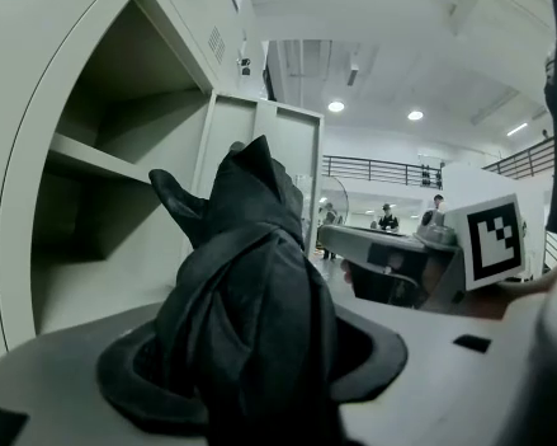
Can you tell how far the surface at 93,116 is from the camera? [m] -> The camera is 0.34 meters from the surface at 93,116.
How far into the scene is the bunched black umbrella fabric seen at 251,300, counting from the camera? [m] -> I'd estimate 0.08 meters.
How far off is the surface at 419,150 from whoever took this picture? [m] -> Estimated at 5.11 meters.
Distance of the surface at 272,238 relative to the bunched black umbrella fabric seen at 251,300? [m] -> It's about 0.03 meters.
What's the distance from my viewpoint to the surface at 145,285? [m] -> It's about 0.34 meters away.
Is the separation between the surface at 262,268 and the camera under 0.1 meters? Yes or no? -> yes
So which is further, the surface at 322,343 or the surface at 395,172? -> My answer is the surface at 395,172.
